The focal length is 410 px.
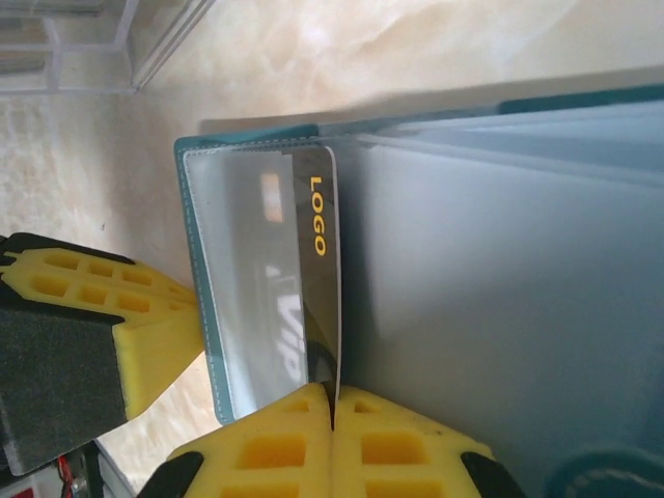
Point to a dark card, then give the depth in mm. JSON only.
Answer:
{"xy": [320, 280], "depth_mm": 94}

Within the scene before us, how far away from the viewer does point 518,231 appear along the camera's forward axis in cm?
7.2

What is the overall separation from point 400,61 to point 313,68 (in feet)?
0.082

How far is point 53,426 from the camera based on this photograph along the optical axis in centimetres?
11.9

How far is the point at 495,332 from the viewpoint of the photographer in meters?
0.078

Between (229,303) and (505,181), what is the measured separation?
0.092m

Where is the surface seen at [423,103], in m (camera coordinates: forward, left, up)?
(0.080, -0.018, 0.030)

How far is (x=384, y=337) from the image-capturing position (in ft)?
0.318

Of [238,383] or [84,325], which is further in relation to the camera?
[238,383]

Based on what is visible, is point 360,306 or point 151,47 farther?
point 151,47

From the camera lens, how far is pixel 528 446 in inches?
3.03

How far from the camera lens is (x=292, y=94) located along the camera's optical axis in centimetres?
10.4

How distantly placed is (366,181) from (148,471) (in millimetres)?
238

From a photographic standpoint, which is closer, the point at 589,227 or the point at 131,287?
the point at 589,227

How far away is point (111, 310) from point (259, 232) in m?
0.052

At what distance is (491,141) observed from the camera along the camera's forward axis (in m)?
0.072

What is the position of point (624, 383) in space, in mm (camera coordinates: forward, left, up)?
(64, -46, -21)

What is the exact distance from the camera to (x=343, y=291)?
0.338ft
